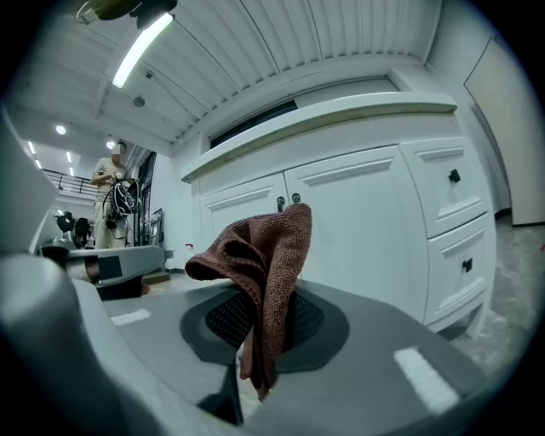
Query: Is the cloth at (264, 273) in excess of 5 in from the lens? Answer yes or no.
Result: no
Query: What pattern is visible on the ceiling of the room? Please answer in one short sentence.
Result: The ceiling has a pattern of parallel ridges.
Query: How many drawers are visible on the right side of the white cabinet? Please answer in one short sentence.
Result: There are two drawers visible on the right side of the white cabinet.
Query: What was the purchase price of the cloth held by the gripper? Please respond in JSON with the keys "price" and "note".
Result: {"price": null, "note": "The purchase price of the cloth cannot be determined from the photo."}
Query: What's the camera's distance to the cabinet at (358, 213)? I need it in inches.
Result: 9.3 in, roughly.
